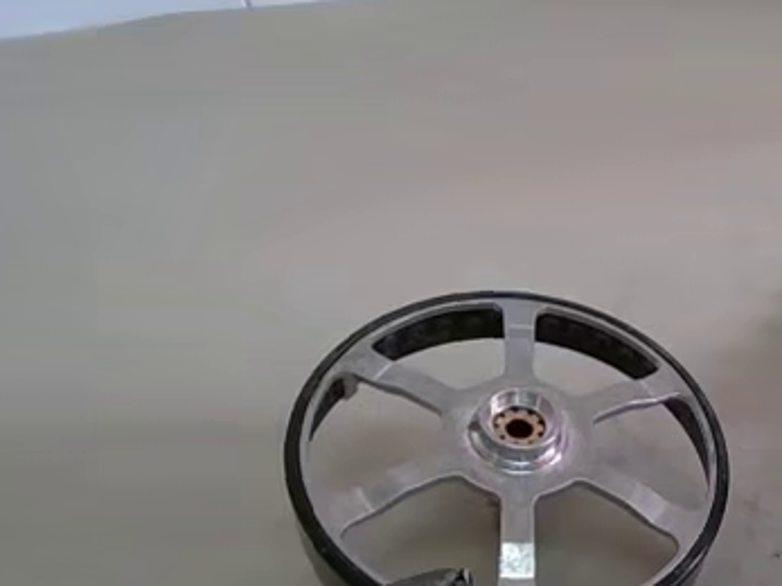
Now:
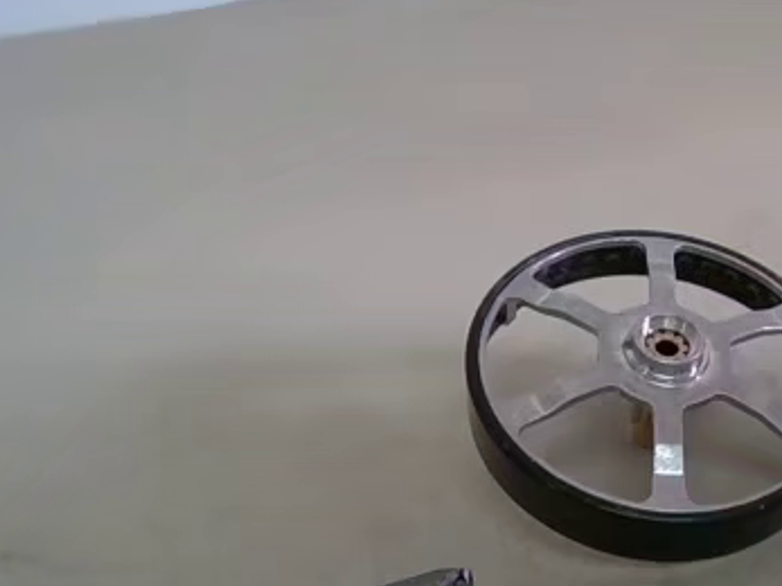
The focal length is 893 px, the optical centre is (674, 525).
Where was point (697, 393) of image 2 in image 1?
[552, 480]
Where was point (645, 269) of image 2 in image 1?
[503, 335]
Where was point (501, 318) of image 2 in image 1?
[336, 396]
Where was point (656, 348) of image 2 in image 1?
[507, 429]
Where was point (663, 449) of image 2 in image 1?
[511, 549]
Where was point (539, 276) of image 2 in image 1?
[380, 345]
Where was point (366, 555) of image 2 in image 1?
out of view
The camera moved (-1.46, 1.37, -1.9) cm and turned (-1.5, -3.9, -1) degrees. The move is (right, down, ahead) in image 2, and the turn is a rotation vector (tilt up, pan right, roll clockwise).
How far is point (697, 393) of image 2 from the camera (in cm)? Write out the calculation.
In image 1: (552, 480)
Lens distortion: small
Without the rotation = (552, 480) rotated by (1.5, 3.9, 1) degrees = (614, 455)
Shift in x = 614 - 697 = -83 px
Pixels from centre = 614 - 674 = -60 px
Depth = (focal length × move right - pixels from centre × move ahead) / shift = (893 × (-1.46) - (-60) × (-1.9)) / (-83) = (-1303.78 - 114) / (-83) = -1417.78 / (-83) = 17.1 cm
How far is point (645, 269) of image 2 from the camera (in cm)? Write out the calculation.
In image 1: (503, 335)
Lens distortion: small
Without the rotation = (503, 335) rotated by (1.5, 3.9, 1) degrees = (568, 310)
Shift in x = 568 - 645 = -77 px
Pixels from centre = 568 - 674 = -106 px
Depth = (focal length × move right - pixels from centre × move ahead) / shift = (893 × (-1.46) - (-106) × (-1.9)) / (-77) = (-1303.78 - 201.4) / (-77) = -1505.18 / (-77) = 19.5 cm
